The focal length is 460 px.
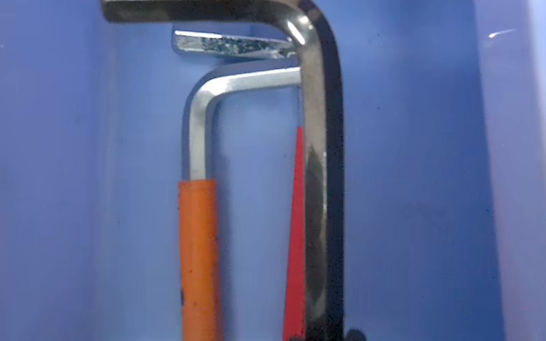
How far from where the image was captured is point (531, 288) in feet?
0.202

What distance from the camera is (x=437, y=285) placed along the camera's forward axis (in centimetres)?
14.9

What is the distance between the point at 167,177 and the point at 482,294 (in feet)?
0.347

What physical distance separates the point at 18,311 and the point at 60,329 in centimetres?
2.1

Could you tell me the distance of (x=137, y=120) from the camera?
0.486 ft

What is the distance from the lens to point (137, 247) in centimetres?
14.9

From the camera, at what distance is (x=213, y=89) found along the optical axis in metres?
0.145

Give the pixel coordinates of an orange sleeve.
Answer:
(201, 301)

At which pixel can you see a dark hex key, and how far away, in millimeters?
(321, 124), 90 millimeters

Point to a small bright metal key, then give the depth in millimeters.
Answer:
[228,44], 144 millimeters

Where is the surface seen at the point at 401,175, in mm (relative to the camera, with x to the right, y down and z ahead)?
(42, 1, 149)

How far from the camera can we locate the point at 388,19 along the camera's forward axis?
0.148 m

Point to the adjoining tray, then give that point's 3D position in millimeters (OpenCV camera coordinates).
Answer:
[526,54], at (33, -14, 55)

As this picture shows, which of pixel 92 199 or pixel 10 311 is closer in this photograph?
pixel 10 311

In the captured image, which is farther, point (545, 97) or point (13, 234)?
point (13, 234)

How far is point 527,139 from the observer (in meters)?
0.058

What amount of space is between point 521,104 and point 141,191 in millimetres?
117

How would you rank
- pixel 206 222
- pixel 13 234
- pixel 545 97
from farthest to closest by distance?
pixel 206 222 > pixel 13 234 > pixel 545 97

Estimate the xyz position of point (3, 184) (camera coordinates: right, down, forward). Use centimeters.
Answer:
(-5.5, 0.2, 10.1)

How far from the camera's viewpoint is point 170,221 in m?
0.148

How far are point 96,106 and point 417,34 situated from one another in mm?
105
